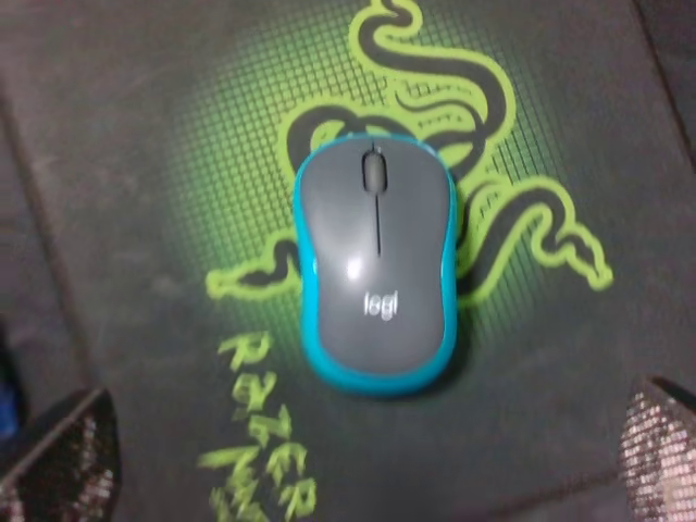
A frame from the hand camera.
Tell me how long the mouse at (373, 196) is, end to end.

9.3 centimetres

